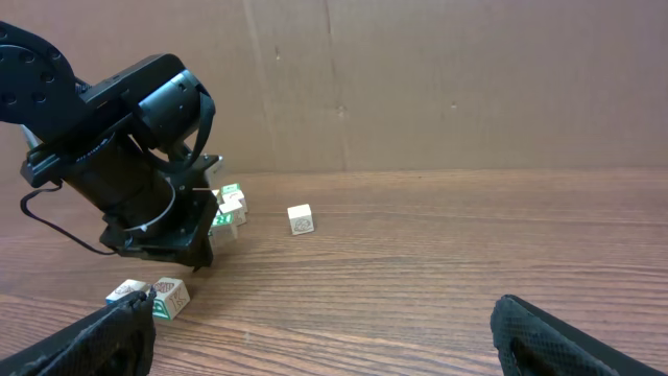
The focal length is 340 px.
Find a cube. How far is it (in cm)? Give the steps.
Location: (300, 217)
Endpoints: (298, 205), (303, 232)
Apparent size = √((303 - 298)² + (232 - 205)²) = 27 px
Physical size ≈ 3.8 cm
Depth = focal length · physical size / apparent size = 340 · 3.8 / 27 = 47.9 cm
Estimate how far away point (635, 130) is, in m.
0.50
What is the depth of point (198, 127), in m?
0.30
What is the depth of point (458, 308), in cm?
32.0
